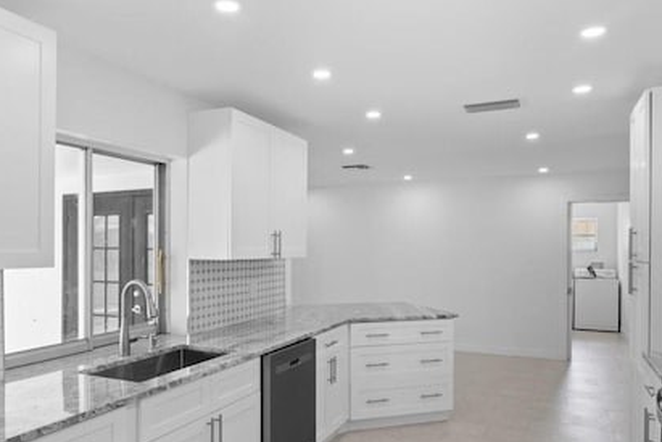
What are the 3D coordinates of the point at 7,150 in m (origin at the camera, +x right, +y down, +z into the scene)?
(-1.21, -0.26, 1.95)

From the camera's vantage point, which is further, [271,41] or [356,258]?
[356,258]

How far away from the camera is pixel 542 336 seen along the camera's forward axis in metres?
7.23

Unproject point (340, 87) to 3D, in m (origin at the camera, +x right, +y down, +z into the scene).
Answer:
(0.06, -0.87, 3.55)

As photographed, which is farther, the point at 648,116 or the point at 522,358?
the point at 522,358

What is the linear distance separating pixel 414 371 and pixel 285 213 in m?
1.71

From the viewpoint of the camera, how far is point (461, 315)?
25.1 ft

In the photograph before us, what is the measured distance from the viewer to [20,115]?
2.00 m

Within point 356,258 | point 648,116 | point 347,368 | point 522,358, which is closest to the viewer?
point 648,116

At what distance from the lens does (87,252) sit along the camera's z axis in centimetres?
301

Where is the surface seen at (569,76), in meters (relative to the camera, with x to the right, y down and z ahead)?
(1.46, -0.88, 3.42)

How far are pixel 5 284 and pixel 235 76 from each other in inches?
68.1

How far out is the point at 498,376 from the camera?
20.2 feet

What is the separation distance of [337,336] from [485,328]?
411 centimetres

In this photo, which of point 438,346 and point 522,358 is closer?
point 438,346

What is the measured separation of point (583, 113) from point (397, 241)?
162 inches

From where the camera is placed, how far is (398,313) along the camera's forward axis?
4658 mm

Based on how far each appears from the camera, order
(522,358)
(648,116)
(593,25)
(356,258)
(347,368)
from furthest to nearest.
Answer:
1. (356,258)
2. (522,358)
3. (347,368)
4. (648,116)
5. (593,25)

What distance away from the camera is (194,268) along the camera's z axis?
3608mm

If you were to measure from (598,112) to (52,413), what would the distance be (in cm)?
424

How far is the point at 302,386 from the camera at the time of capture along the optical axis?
3392 mm

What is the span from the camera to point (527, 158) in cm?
636

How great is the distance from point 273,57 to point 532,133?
3.01m
